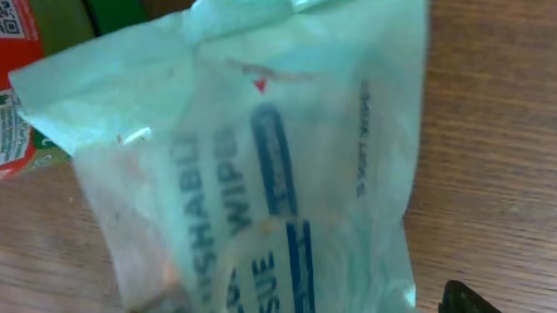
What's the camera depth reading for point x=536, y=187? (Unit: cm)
10.4
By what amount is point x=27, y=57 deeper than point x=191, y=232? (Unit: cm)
2.9
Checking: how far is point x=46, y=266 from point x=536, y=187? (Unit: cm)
19.1
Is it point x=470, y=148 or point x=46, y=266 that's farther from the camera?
point x=46, y=266
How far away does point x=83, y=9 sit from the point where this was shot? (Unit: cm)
11.1
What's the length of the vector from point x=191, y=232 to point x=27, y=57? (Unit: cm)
6.0
